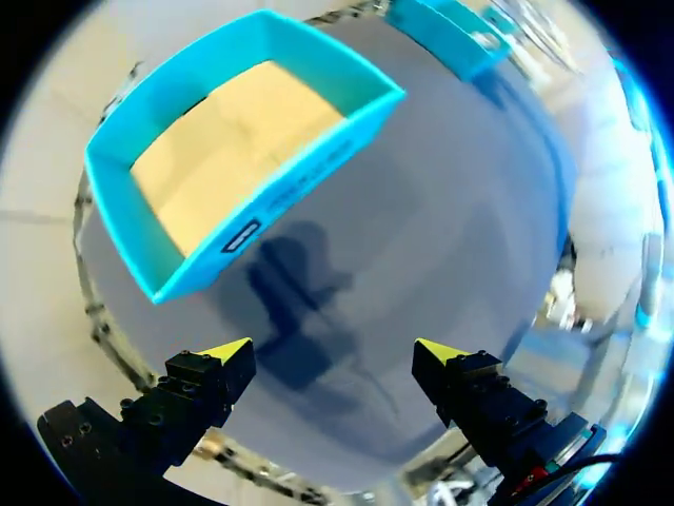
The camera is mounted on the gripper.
The surface at <365, 128> has a depth from the camera of 24.2 centimeters.
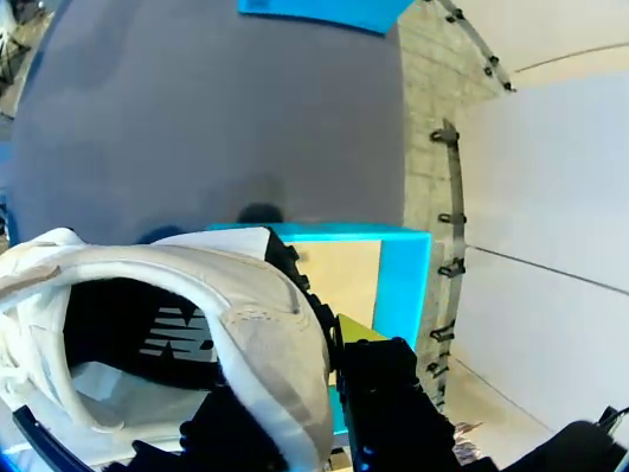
The surface at <316, 65> has a depth from the camera of 37.4 centimeters.
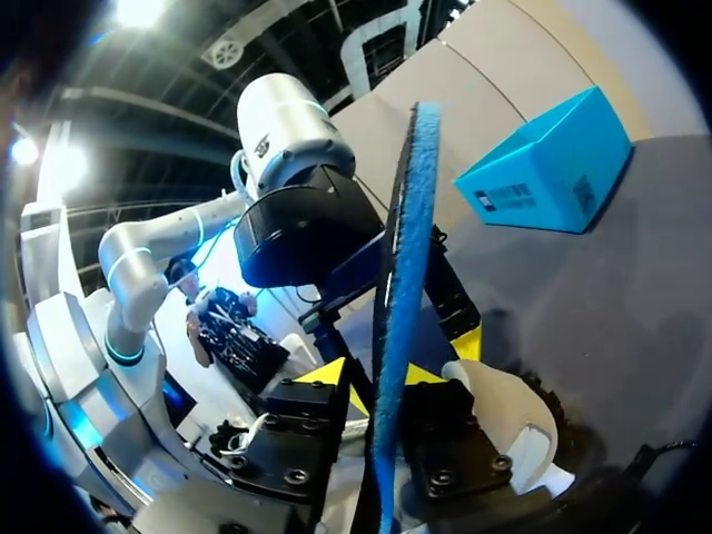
The insole near <403, 257> has a depth from the camera of 6.2 centimeters.
